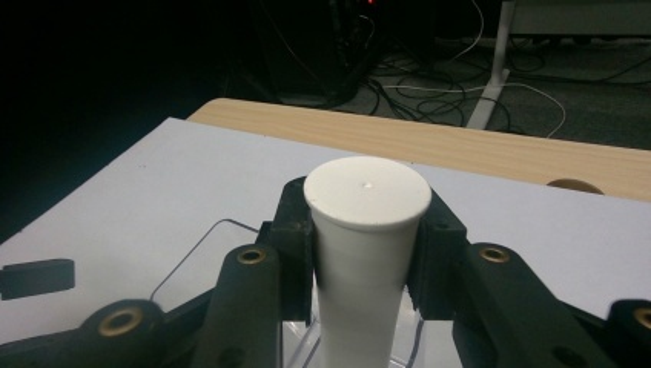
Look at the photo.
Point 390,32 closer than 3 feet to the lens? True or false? False
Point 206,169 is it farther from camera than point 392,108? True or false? False
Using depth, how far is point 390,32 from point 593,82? About 2.8 feet
